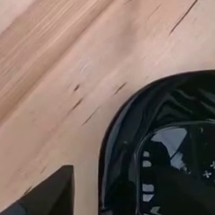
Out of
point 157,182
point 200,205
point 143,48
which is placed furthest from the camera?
point 143,48

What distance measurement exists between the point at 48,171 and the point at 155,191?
45 millimetres

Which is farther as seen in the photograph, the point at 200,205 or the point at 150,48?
the point at 150,48

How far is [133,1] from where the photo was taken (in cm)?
13.2

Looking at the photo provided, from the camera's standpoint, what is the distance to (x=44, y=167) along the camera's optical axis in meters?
0.12

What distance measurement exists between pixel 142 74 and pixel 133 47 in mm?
12

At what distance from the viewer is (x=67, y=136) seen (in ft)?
0.40

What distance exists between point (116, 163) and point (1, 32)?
71 millimetres

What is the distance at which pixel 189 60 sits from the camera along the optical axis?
0.14 m

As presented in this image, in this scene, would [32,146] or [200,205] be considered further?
[32,146]

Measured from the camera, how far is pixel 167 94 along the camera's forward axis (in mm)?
117

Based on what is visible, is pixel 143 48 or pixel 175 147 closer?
pixel 175 147

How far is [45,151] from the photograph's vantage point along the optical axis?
121mm

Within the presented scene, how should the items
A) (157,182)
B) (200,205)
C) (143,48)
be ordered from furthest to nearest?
(143,48) > (157,182) > (200,205)

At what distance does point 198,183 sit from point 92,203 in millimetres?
54

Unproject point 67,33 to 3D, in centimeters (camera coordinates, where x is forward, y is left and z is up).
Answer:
(12.5, 1.7, 3.1)

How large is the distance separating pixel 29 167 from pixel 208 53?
3.76 inches

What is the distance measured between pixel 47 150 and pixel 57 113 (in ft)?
0.05

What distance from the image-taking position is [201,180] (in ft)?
0.37

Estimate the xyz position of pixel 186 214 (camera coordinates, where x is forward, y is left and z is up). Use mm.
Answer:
(82, -22, -30)

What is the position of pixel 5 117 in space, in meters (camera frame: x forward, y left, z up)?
(0.118, 0.042, -0.004)

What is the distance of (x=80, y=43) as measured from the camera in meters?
0.13

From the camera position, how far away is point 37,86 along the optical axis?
0.12 metres
